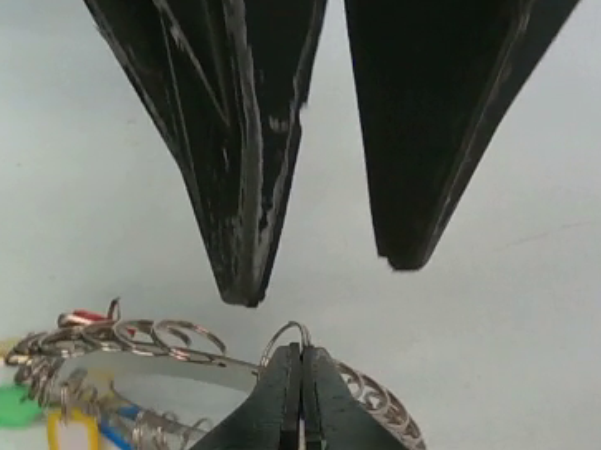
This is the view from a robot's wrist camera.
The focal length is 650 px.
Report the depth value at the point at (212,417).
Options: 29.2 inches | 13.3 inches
13.3 inches
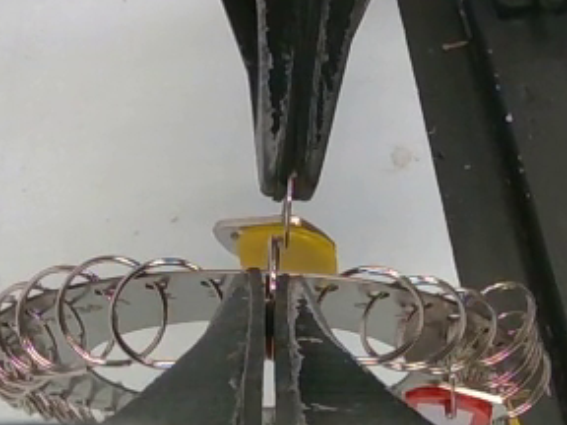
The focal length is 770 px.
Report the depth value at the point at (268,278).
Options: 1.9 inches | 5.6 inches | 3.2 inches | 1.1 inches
5.6 inches
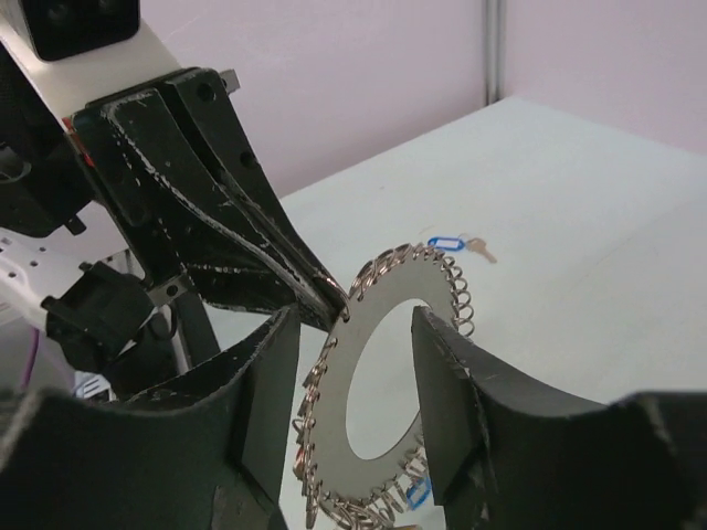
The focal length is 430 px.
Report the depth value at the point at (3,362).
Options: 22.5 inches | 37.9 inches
22.5 inches
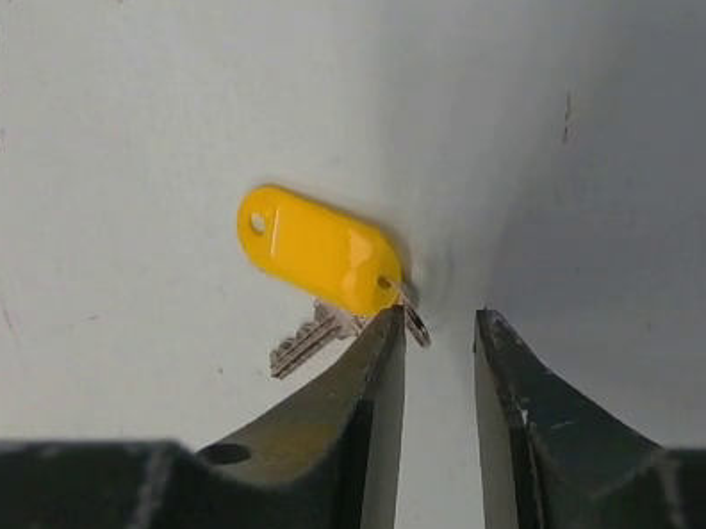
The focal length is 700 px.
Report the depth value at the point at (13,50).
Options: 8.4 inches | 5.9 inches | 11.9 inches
8.4 inches
